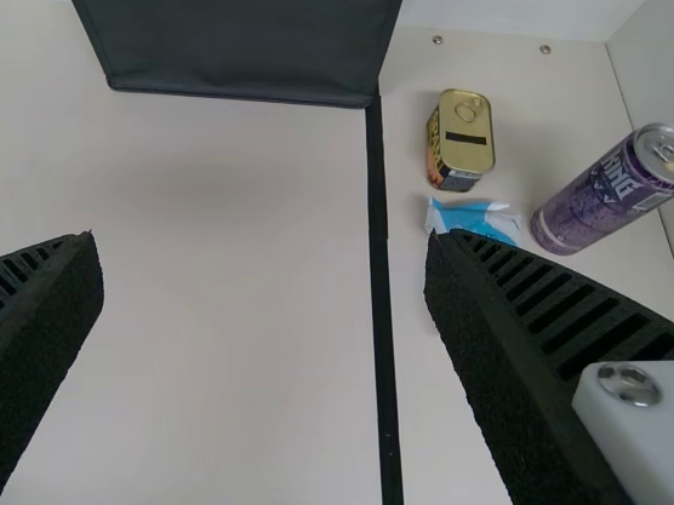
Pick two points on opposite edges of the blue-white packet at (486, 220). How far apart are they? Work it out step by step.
Actual span ≈ 8.5 cm
Edges: (428, 212), (522, 226)
Apparent span = sqrt((522 - 428)^2 + (226 - 212)^2) = 95 px
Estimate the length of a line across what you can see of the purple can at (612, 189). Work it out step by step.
Actual span ≈ 5.6 cm
Edges: (596, 163), (631, 221)
Apparent span = sqrt((631 - 596)^2 + (221 - 163)^2) = 68 px
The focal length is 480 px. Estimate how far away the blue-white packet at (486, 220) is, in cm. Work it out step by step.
Distance = focal length * actual span / apparent span = 480 * 8.5 / 95 = 42.9 cm
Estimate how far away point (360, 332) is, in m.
0.431
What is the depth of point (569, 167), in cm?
52.6
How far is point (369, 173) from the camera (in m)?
0.503
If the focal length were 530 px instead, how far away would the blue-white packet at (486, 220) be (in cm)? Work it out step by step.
Distance = focal length * actual span / apparent span = 530 * 8.5 / 95 = 47.4 cm
